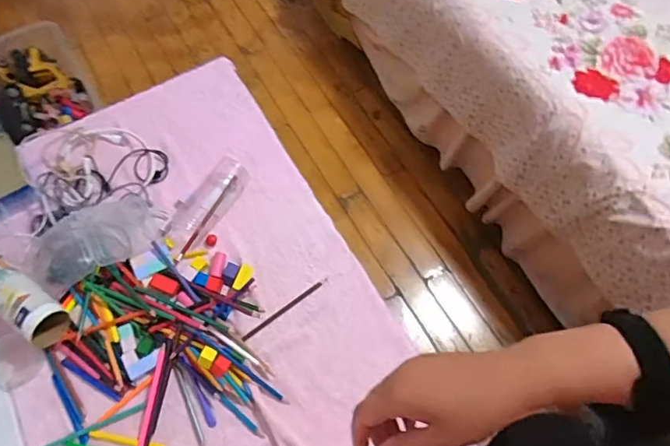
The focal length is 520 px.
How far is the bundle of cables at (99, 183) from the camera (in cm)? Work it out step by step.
Edges: (36, 195), (167, 153)
Actual size ~ 23.5 cm
Size in pixels = sqrt((167 - 36)**2 + (195 - 153)**2) = 138 px
Depth = focal length * actual size / size in pixels = 520 * 23.5 / 138 = 88.6 cm
